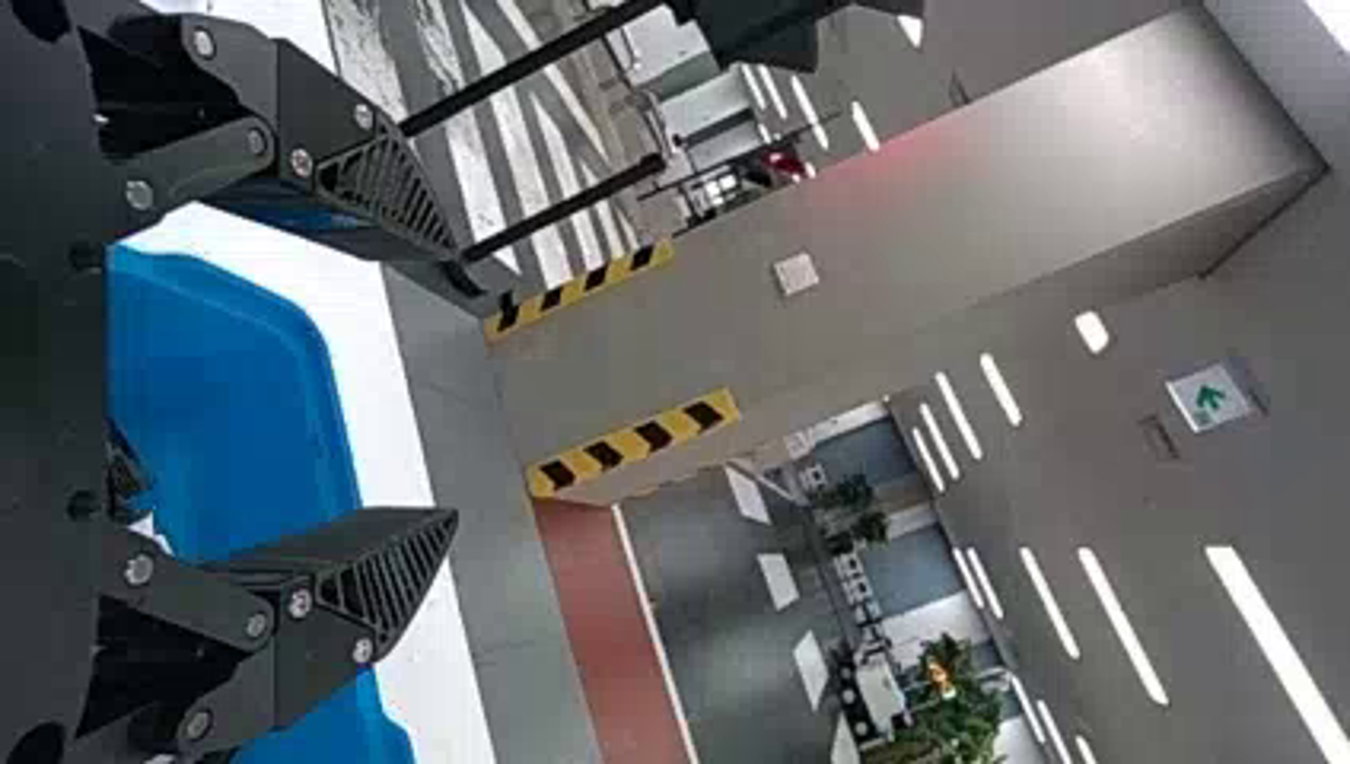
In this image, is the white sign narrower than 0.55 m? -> yes
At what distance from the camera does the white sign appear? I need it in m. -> About 2.79 m.
